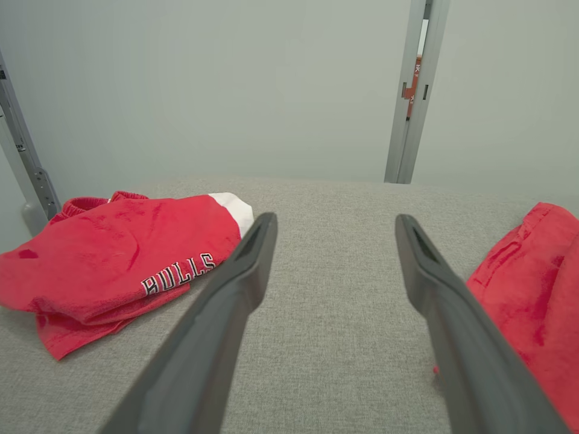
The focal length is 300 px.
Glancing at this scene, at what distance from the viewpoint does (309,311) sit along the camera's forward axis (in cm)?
24.8

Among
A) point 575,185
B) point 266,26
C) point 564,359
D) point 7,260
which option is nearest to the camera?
point 564,359

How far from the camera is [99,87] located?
2.426 feet

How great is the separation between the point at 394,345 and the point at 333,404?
0.207ft

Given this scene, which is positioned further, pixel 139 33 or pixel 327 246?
pixel 139 33

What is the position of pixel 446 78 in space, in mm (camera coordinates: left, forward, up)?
(-362, 631, 324)

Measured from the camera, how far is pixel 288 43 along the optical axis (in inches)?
25.20

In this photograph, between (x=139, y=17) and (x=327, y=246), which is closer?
(x=327, y=246)

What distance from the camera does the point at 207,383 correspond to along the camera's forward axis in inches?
2.42

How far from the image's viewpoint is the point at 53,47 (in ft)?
2.303

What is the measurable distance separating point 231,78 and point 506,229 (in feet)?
2.097

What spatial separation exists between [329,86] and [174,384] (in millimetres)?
715

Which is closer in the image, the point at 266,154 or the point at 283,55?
the point at 283,55

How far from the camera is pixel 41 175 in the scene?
88.8 cm

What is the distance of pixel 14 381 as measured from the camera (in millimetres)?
214

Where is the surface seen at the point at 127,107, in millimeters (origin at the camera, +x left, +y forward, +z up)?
(400, 758, 273)

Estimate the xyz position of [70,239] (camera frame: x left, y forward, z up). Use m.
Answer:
(0.204, 0.292, -0.021)

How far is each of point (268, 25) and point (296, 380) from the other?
67.9 cm

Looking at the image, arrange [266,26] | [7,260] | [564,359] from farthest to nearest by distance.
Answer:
1. [266,26]
2. [7,260]
3. [564,359]

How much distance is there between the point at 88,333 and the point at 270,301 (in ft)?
0.444

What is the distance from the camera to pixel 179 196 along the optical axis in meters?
0.448

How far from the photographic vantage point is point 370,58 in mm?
632

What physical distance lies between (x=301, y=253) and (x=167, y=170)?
2.136ft
